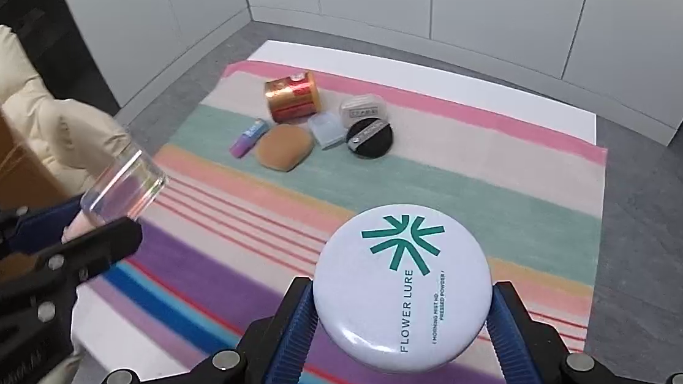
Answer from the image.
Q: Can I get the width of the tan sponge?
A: 6.5 centimeters.
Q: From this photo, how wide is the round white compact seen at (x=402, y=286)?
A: 4.9 centimeters.
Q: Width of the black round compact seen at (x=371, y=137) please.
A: 5.2 centimeters.
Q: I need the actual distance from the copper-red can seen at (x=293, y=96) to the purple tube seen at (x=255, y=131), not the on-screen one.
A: 6.3 centimeters.
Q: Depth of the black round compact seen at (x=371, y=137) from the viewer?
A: 42.0 centimeters.
